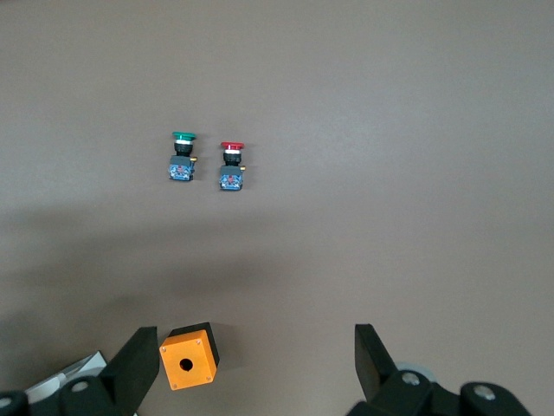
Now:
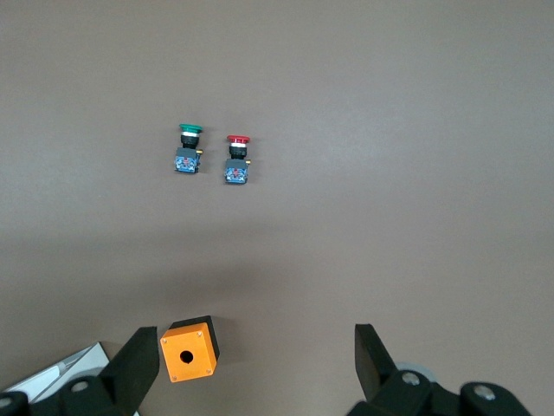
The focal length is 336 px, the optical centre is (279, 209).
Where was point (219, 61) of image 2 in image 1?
[211, 67]
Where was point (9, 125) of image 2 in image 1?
[2, 137]
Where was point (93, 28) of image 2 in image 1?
[83, 37]
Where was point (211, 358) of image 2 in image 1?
[211, 365]
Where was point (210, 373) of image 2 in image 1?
[210, 380]
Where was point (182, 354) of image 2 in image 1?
[181, 361]
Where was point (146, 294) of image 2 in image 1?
[145, 302]
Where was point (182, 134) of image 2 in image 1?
[175, 142]
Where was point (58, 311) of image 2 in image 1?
[57, 321]
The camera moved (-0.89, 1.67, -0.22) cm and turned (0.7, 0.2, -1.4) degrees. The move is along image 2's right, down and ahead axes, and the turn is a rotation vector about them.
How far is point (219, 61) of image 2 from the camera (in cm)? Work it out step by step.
In image 1: (211, 67)
Lens distortion: small
Corrected for the turn = (211, 67) rotated by (-0.7, -0.2, 1.4) degrees = (214, 70)
Shift in y = 70 − 61 = 9 px, too small to triangulate
Depth ≈ 55.8 cm
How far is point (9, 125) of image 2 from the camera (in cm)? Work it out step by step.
In image 1: (2, 137)
Lens distortion: small
Corrected for the turn = (2, 137) rotated by (-0.7, -0.2, 1.4) degrees = (3, 134)
Shift in y = 134 − 125 = 9 px, too small to triangulate
Depth ≈ 57.3 cm
